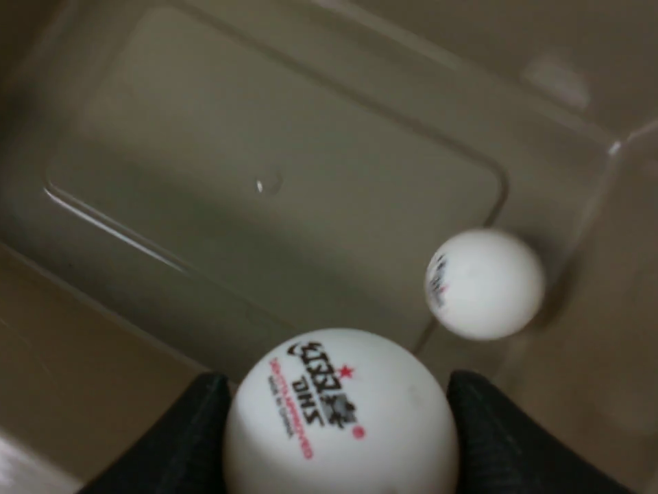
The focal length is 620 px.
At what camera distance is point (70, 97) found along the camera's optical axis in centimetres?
27.0

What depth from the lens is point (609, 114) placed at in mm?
242

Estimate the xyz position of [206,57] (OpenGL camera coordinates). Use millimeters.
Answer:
(-53, 82, -271)

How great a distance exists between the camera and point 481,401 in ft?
0.331

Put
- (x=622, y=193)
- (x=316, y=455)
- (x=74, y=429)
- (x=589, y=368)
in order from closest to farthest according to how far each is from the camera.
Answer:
(x=316, y=455) → (x=74, y=429) → (x=589, y=368) → (x=622, y=193)

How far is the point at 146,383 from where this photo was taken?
8.76 inches

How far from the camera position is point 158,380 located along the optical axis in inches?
9.01

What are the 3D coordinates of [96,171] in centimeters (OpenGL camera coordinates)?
(-9.9, 3.2, -26.4)

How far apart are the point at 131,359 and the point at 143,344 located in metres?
0.015

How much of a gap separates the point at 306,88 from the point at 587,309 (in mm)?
142

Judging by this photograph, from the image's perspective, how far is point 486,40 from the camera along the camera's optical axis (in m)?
0.239

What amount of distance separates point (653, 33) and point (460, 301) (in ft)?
0.339

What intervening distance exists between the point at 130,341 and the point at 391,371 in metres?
0.172

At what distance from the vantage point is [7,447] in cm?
16.0

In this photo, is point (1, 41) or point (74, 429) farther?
point (1, 41)

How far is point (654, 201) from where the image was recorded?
0.718 ft

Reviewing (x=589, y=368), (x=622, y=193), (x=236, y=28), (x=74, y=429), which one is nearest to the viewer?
(x=74, y=429)

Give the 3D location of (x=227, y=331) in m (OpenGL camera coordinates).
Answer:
(-0.041, -0.034, -0.250)

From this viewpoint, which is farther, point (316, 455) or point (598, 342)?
point (598, 342)

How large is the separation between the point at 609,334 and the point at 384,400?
0.136 metres

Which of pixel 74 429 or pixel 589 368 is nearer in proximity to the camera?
pixel 74 429

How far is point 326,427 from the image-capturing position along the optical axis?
3.51 inches
